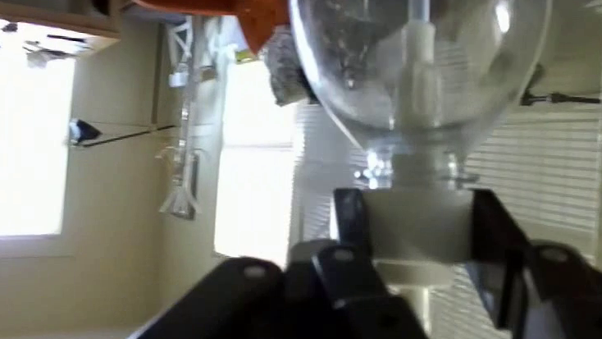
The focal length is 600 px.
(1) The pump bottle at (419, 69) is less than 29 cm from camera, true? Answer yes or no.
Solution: yes
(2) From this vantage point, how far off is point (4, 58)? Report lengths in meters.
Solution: Maybe 4.038 m.
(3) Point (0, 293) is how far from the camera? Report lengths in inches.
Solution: Roughly 160.4 in from the viewpoint.
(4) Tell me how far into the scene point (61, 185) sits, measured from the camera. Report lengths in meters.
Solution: Looks like 4.254 m.
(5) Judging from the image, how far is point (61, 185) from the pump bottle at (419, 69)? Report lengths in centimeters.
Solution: Close to 445.8 cm.
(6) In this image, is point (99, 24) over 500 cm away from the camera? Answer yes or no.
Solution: no
